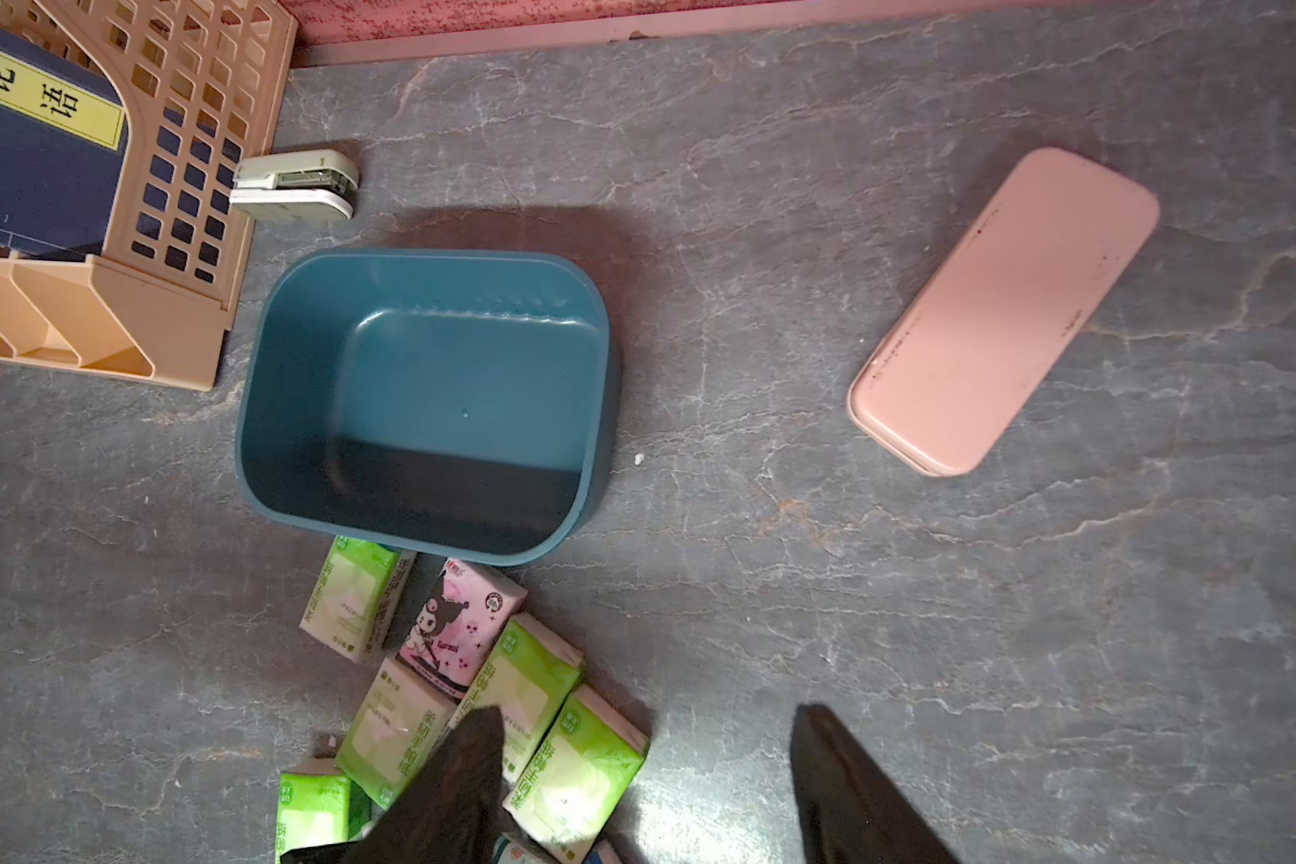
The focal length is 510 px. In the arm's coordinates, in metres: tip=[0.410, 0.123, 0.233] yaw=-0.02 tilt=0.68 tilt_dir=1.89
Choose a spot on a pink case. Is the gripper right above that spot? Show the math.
Pink case: pixel (1002, 310)
Spot straight below the gripper: (738, 606)
Offset right in the picture ≈ 0.138 m
Offset up in the picture ≈ 0.144 m
Picture right, in the arm's axes = (cos(yaw), sin(yaw)) = (cos(-0.02), sin(-0.02)) = (1.000, -0.020)
Picture up, in the arm's axes = (-sin(yaw), cos(yaw)) = (0.020, 1.000)
Move = offset right · picture right + offset up · picture up = 0.138 · (1.000, -0.020) + 0.144 · (0.020, 1.000) = (0.141, 0.141) m
Goal = tip + move = (0.410, 0.123) + (0.141, 0.141) = (0.551, 0.264) m
Length of the move = √(0.141² + 0.141²) = 0.199 m
Lined up (within 0.02 m)? 0.199 ≥ 0.02, so no
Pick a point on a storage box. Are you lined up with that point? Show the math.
Storage box: pixel (426, 262)
Spot straight below the gripper: (738, 606)
Offset right in the picture ≈ -0.185 m
Offset up in the picture ≈ 0.195 m
Picture right, in the arm's axes = (cos(yaw), sin(yaw)) = (cos(-0.02), sin(-0.02)) = (1.000, -0.020)
Picture up, in the arm's axes = (-sin(yaw), cos(yaw)) = (0.020, 1.000)
Move = offset right · picture right + offset up · picture up = -0.185 · (1.000, -0.020) + 0.195 · (0.020, 1.000) = (-0.181, 0.199) m
Goal = tip + move = (0.410, 0.123) + (-0.181, 0.199) = (0.229, 0.322) m
Length of the move = √((-0.181)² + 0.199²) = 0.269 m
Lined up (within 0.02 m)? 0.269 ≥ 0.02, so no
